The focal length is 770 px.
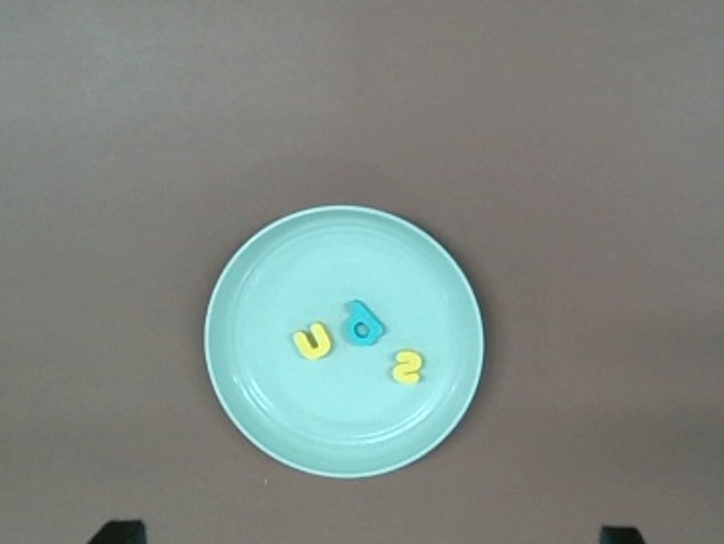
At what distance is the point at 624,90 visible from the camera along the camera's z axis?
526mm

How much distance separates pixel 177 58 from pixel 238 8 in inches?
2.22

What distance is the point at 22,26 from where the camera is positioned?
0.566 metres

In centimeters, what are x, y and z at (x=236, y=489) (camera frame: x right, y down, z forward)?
(-9.6, 16.8, 60.2)

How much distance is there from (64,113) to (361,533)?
0.384 m

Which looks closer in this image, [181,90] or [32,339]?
[181,90]

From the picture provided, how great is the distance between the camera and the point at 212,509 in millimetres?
607

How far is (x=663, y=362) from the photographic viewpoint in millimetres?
551

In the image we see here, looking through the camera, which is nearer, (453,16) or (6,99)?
(453,16)

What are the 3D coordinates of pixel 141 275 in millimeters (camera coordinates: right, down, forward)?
(-163, 3, 585)

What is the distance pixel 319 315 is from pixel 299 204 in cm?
8.2

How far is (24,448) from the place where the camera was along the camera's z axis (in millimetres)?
616

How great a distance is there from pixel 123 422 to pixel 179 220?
0.534ft

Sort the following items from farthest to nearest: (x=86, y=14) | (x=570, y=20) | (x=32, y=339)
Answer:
(x=32, y=339) → (x=86, y=14) → (x=570, y=20)

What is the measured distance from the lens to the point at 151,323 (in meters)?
0.589

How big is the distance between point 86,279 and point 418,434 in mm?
273

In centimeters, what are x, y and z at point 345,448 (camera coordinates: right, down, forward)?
(-1.2, 13.1, 57.5)

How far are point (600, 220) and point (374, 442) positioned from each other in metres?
0.233

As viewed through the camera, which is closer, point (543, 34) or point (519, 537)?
point (543, 34)

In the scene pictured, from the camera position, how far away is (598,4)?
51.9 cm

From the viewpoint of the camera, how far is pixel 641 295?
21.49 inches

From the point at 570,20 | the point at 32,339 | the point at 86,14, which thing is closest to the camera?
the point at 570,20

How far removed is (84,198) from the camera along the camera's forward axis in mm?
580
